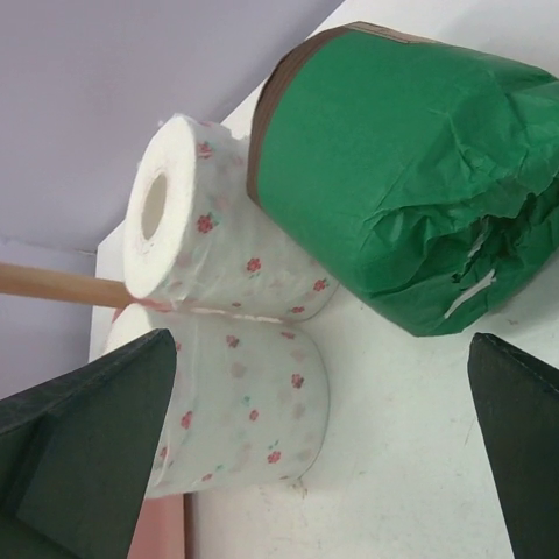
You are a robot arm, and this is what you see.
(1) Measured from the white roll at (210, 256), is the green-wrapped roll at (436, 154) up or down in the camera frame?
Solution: Up
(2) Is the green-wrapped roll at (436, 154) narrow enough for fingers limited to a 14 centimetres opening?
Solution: Yes
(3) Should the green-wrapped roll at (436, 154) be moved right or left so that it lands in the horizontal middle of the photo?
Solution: Left
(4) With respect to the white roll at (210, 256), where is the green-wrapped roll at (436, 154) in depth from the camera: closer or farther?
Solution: Closer
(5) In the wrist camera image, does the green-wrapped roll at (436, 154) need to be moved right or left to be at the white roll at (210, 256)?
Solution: Left
